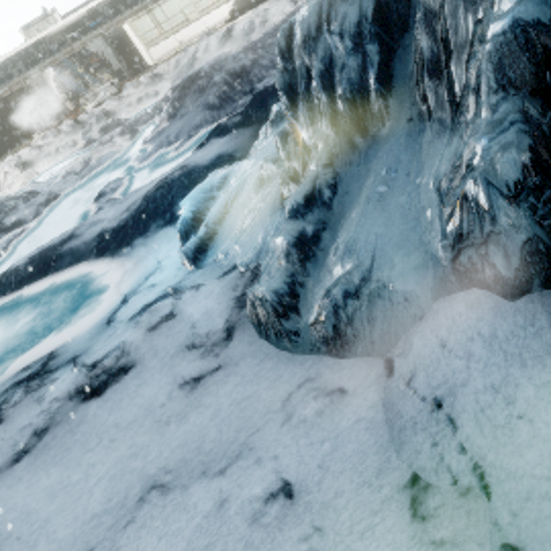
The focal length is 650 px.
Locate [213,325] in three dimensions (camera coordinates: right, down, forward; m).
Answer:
(-0.87, 0.71, 9.82)

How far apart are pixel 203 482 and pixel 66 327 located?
316 inches

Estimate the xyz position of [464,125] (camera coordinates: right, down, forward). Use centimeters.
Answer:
(179, -142, 593)

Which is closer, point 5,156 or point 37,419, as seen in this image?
point 37,419

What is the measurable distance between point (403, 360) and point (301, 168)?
3.72 meters

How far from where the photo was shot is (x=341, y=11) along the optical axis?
8.00m

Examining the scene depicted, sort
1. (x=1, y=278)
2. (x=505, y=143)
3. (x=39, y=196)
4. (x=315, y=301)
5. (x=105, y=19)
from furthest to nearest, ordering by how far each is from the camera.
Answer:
(x=105, y=19) > (x=39, y=196) > (x=1, y=278) > (x=315, y=301) > (x=505, y=143)

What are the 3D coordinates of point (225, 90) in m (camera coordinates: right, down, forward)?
(-1.67, -6.49, 22.71)

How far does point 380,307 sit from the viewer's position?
709 cm

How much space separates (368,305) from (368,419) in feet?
4.25

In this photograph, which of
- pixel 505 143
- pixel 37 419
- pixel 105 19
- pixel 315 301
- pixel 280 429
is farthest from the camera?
pixel 105 19

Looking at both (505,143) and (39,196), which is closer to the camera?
(505,143)

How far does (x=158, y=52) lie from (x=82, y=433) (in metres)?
32.6

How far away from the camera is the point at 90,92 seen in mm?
45032

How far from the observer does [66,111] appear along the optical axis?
38938 mm

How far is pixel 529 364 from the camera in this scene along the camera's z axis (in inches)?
209

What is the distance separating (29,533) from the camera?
27.6 feet

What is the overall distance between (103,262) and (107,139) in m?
14.6

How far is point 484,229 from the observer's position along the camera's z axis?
224 inches

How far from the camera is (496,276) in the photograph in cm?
570

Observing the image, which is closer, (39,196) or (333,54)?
(333,54)

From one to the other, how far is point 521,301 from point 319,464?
249 cm

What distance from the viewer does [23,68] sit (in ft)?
145
